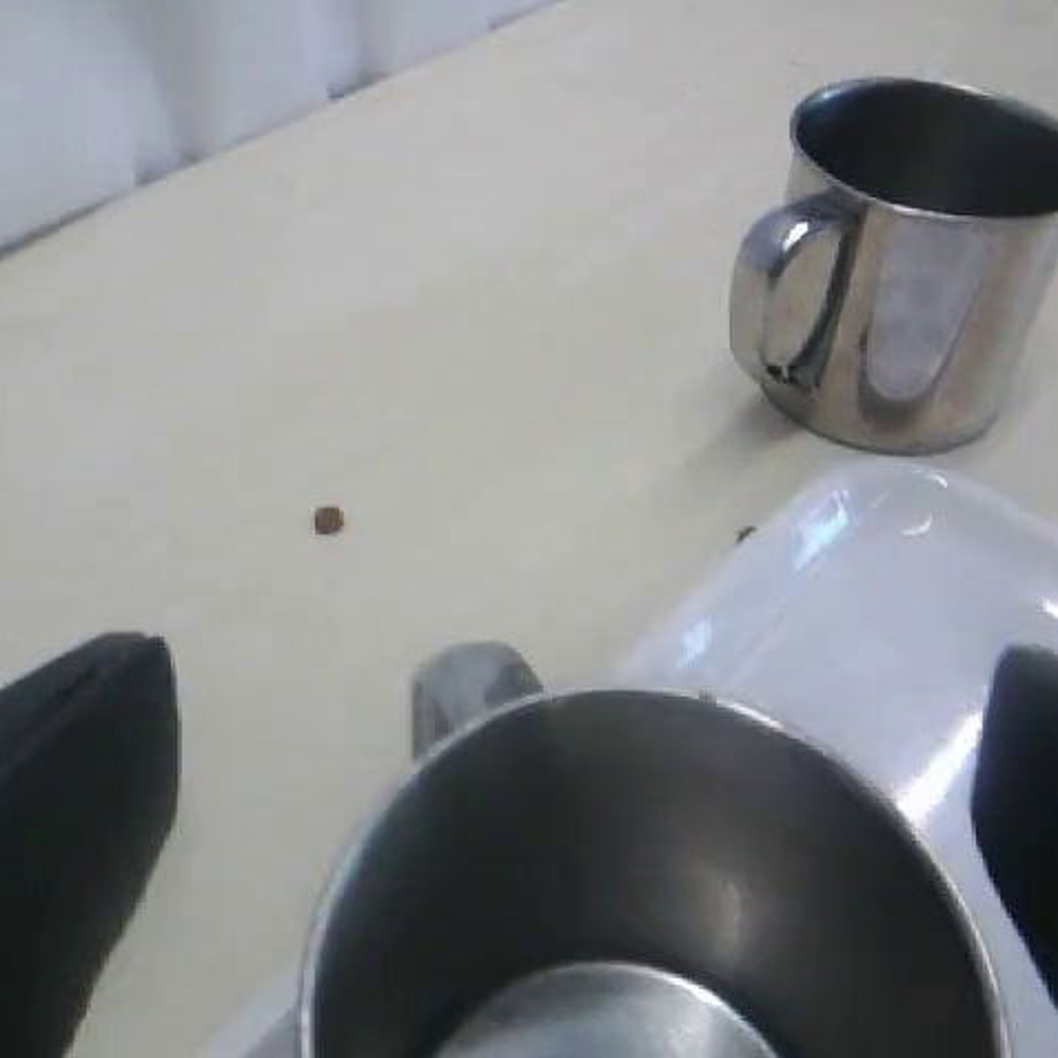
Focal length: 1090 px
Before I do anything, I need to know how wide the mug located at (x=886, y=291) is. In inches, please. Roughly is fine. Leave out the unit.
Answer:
3
